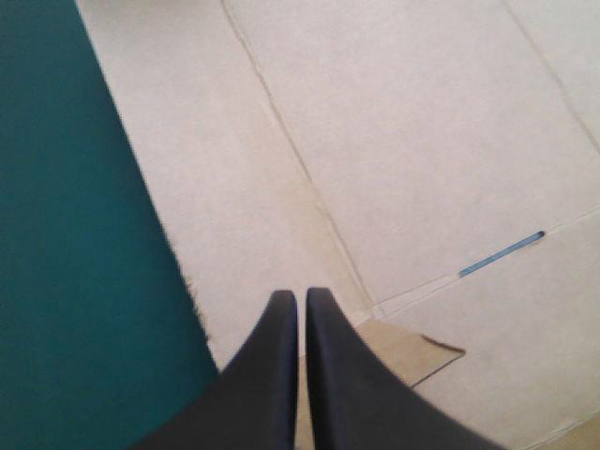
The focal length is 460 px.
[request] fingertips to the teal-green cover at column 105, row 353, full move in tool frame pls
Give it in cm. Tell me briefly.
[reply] 12.1 centimeters to the left, 12.2 centimeters down and 14.1 centimeters forward.
